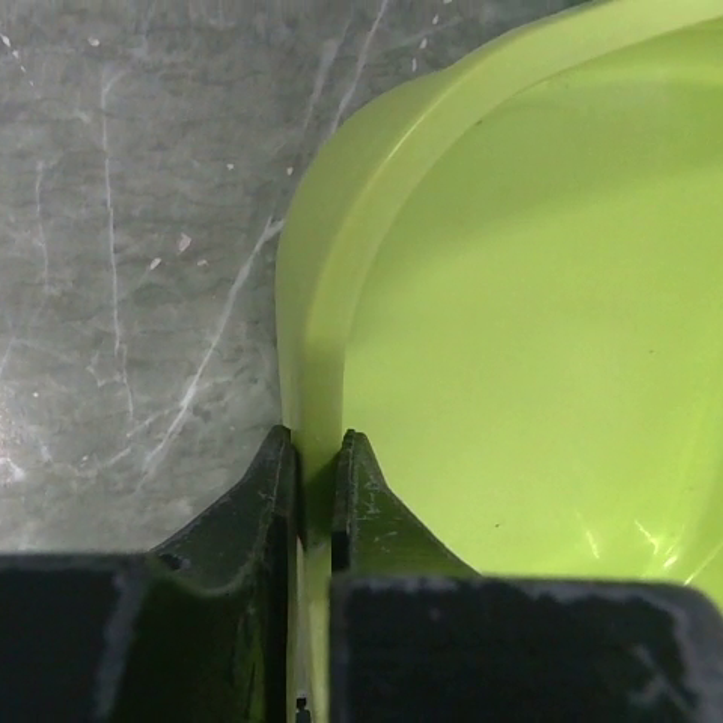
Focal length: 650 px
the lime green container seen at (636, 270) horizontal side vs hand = Right
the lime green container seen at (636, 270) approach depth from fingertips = 4.5in
